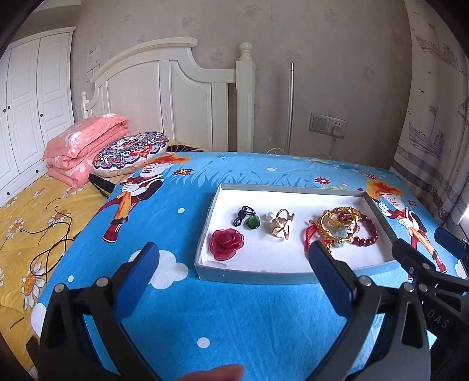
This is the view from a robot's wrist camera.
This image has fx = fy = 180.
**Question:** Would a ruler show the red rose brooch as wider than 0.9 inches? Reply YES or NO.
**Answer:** YES.

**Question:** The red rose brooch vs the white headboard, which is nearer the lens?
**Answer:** The red rose brooch.

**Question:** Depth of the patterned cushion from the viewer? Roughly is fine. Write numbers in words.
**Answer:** Twenty-four inches.

